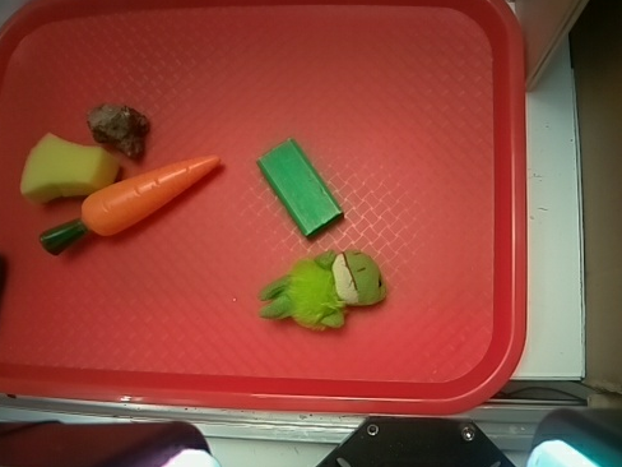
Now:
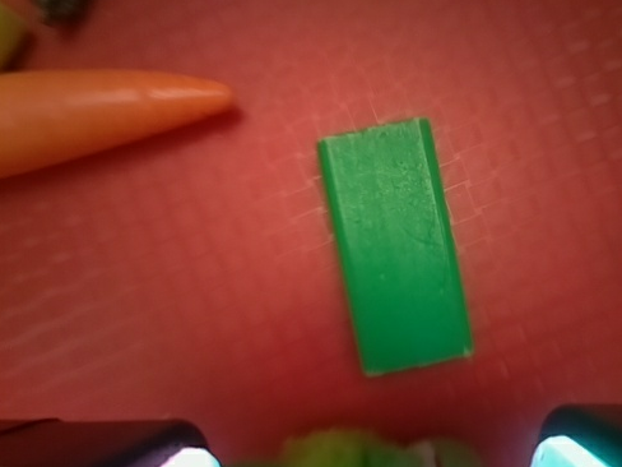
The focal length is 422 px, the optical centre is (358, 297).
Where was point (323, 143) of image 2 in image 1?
[258, 161]
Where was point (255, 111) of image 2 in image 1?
[229, 163]
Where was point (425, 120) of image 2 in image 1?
[292, 138]
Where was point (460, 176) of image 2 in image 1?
[318, 155]
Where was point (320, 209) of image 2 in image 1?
[267, 189]
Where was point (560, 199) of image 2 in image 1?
[361, 148]
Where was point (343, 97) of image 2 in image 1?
[261, 144]
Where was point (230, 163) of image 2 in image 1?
[226, 186]
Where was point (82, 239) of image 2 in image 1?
[173, 239]
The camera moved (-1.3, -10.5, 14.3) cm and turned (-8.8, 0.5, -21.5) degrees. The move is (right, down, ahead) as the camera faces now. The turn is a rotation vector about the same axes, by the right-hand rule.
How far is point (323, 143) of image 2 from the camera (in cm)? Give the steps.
In image 1: (258, 161)
Lens distortion: small
Without the rotation = (258, 161) rotated by (8.8, -0.5, 21.5) degrees = (321, 55)
Parallax in y = 55 - 143 = -88 px
Pixels from centre = 55 - 297 = -242 px
Depth = (focal length * move down - pixels from centre * move ahead) / parallax = (422 * (-10.5) - (-242) * 14.3) / (-88) = (-4431 - (-3460.6)) / (-88) = -970.4 / (-88) = 11.0 cm
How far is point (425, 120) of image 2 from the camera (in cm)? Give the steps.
In image 1: (292, 138)
Lens distortion: small
Without the rotation = (292, 138) rotated by (8.8, -0.5, 21.5) degrees = (364, 45)
Parallax in y = 45 - 120 = -75 px
Pixels from centre = 45 - 297 = -252 px
Depth = (focal length * move down - pixels from centre * move ahead) / parallax = (422 * (-10.5) - (-252) * 14.3) / (-75) = (-4431 - (-3603.6)) / (-75) = -827.4 / (-75) = 11.0 cm
